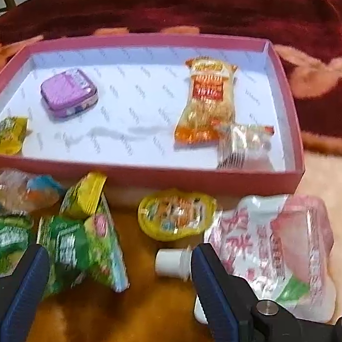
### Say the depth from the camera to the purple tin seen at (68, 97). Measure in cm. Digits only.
25.2

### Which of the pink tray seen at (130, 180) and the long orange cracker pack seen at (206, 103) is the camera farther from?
long orange cracker pack

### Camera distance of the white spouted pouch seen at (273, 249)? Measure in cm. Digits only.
14.9

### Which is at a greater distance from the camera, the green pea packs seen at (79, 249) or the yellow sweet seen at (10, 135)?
yellow sweet

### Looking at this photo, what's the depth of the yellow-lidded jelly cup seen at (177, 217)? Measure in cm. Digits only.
18.1

